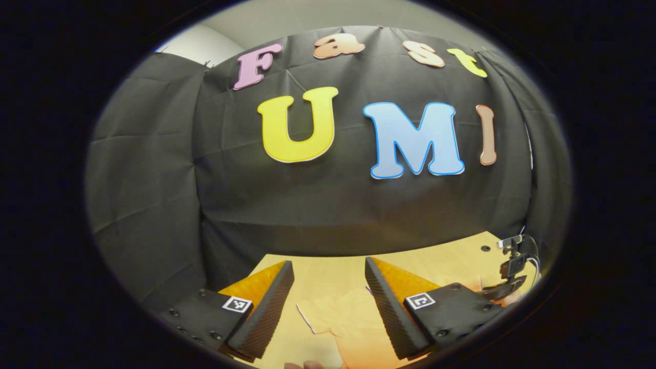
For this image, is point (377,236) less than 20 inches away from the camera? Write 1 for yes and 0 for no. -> 0
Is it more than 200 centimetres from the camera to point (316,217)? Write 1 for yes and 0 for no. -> 0
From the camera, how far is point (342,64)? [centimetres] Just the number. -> 60.5
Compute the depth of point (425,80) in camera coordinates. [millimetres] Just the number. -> 529
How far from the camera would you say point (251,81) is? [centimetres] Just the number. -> 71.7
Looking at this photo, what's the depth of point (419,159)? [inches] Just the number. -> 22.2
